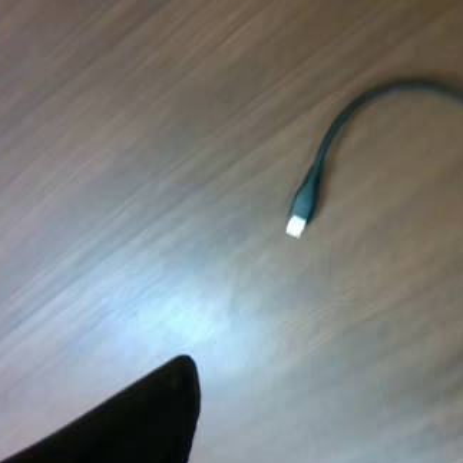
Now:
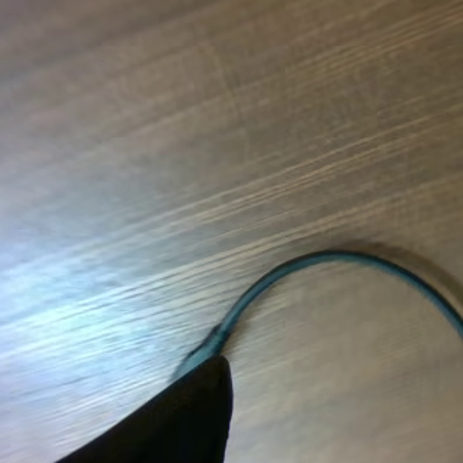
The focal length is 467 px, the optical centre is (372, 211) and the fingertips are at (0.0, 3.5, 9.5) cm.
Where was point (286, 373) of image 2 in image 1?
[370, 191]
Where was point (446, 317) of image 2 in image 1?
out of view
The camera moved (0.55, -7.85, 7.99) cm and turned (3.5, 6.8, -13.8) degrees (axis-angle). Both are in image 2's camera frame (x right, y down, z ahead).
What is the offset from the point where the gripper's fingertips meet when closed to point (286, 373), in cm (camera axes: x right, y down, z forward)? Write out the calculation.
In image 1: (370, 191)
Lens distortion: small
Corrected for the turn = (370, 191) rotated by (-3.5, -6.8, 13.8) degrees = (316, 213)
Disparity in y = 213 − 373 = -160 px
Pixels from centre = 213 − 211 = 2 px
Depth = (focal length × move down − pixels from centre × move ahead) / disparity = (467 × (-7.85) − 2 × 7.99) / (-160) = (-3665.95 − 15.98) / (-160) = -3681.93 / (-160) = 23.0 cm
Right of the camera = (x − centre x) × depth / focal length = (286 − 372) × 23.0 / 467 = -4.2 cm
Down from the camera = (y − centre y) × depth / focal length = (373 − 211) × 23.0 / 467 = 8.0 cm
From the fingertips = (right, down, depth) − fingertips = (-4.2, 8.0, 23.0) − (0.0, 3.5, 9.5) = (-4.2, 4.5, 13.5) cm
Between the fingers? no
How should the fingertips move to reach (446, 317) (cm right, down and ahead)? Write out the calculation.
In image 1: out of view, so can't triangulate
Depth by eye ≈ 21.8 cm
Right of the camera = (x − centre x) × depth / focal length = (446 − 372) × 21.8 / 467 = 3.5 cm
Down from the camera = (y − centre y) × depth / focal length = (317 − 211) × 21.8 / 467 = 4.9 cm
From the fingertips = (right, down, depth) − fingertips = (3.5, 4.9, 21.8) − (0.0, 3.5, 9.5) = (3.5, 1.4, 12.3) cm
Between the fingers? no
